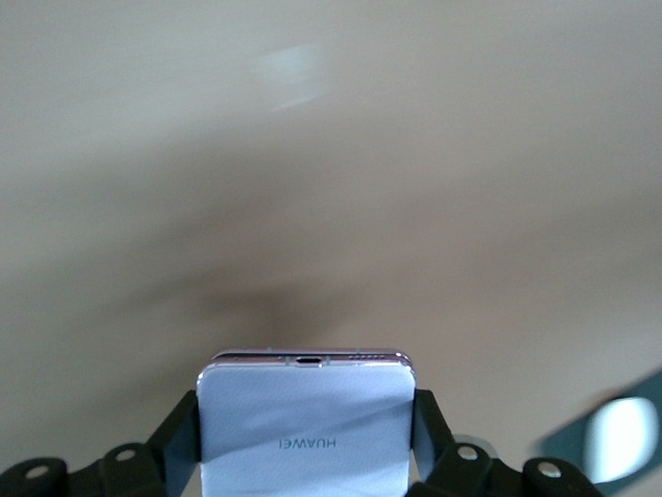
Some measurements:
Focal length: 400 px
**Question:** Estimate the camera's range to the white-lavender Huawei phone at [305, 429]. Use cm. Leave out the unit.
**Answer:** 14

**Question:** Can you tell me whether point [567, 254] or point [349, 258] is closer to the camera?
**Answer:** point [349, 258]

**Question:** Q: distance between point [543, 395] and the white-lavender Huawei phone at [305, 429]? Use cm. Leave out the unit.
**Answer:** 35

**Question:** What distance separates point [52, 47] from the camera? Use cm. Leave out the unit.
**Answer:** 20

